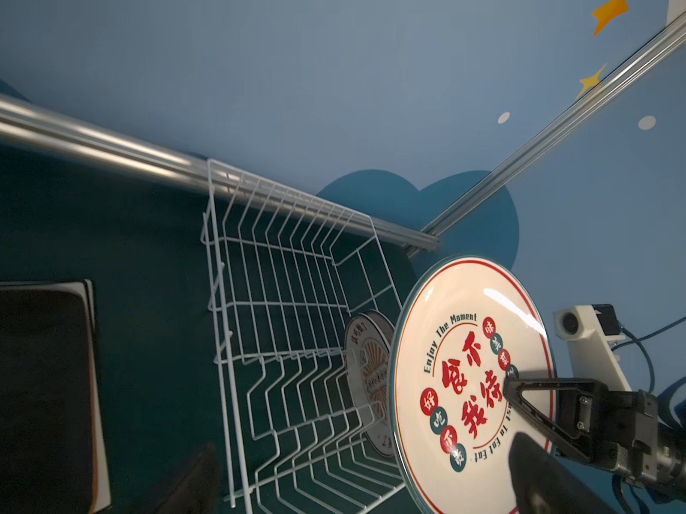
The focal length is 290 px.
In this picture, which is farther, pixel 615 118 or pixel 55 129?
pixel 615 118

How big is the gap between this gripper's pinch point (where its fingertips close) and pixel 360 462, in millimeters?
426

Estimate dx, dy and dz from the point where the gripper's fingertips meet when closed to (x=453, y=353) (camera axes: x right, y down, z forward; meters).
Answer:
(0.082, 0.011, 0.127)

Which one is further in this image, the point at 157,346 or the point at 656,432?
the point at 157,346

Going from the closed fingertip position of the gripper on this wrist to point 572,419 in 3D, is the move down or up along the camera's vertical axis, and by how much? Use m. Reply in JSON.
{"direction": "down", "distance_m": 0.071}

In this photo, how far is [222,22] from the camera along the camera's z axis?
1.156ft

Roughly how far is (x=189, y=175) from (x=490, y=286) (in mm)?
410

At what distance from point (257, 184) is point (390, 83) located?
25.5 centimetres

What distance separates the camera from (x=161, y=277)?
406 millimetres

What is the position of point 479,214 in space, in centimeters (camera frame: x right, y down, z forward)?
(39.0, -10.6, 80.3)

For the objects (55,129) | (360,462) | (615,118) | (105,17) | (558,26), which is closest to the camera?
(105,17)

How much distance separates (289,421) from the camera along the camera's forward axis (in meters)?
0.401

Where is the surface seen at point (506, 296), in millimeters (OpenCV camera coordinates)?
(148, 34, 248)

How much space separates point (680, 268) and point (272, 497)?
79.8cm

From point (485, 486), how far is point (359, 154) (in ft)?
1.679

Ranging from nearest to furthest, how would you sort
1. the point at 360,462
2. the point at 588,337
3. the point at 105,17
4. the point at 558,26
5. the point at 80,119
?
the point at 588,337, the point at 105,17, the point at 80,119, the point at 360,462, the point at 558,26

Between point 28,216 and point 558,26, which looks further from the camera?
point 558,26

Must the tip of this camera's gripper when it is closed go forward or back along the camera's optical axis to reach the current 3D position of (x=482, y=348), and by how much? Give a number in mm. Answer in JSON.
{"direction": "forward", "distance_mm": 144}

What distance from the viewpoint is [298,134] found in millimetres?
495

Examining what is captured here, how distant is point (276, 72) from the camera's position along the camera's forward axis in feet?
1.343

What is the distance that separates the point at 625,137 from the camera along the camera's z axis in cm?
59.8

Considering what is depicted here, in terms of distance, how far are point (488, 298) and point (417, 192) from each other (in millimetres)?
526

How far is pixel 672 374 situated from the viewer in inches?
19.45

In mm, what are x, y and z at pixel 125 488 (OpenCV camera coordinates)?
(-213, 213, 276)

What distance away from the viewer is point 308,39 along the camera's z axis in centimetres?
38.9

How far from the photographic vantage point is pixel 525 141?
698mm

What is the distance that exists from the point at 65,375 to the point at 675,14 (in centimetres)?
104.0
